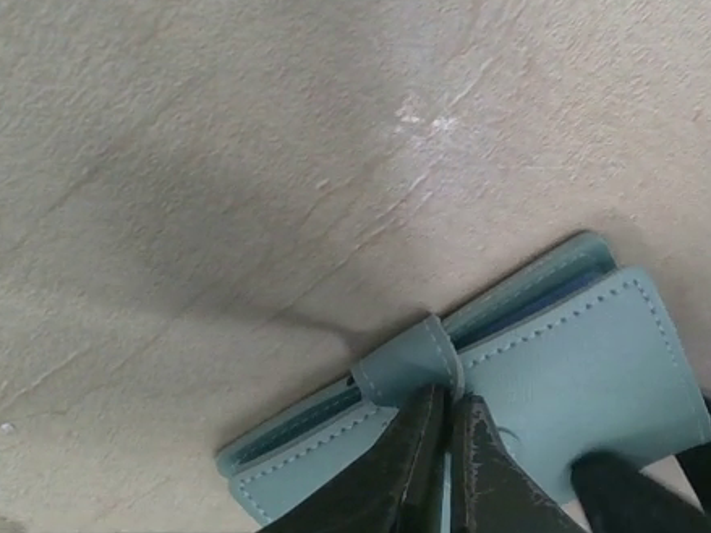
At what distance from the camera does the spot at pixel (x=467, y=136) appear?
12.5 cm.
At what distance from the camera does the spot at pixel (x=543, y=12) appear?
11.2 cm.
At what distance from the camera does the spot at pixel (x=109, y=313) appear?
13.9 cm.
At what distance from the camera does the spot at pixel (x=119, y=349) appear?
14.5 cm.
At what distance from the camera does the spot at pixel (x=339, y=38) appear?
11.1 cm.
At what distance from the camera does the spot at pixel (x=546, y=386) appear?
14.9 cm.
